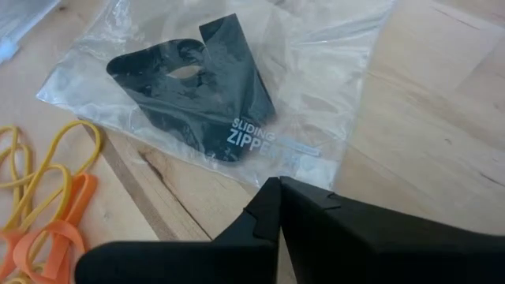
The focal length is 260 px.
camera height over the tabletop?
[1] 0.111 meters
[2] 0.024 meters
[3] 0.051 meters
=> [1] 0.111 meters
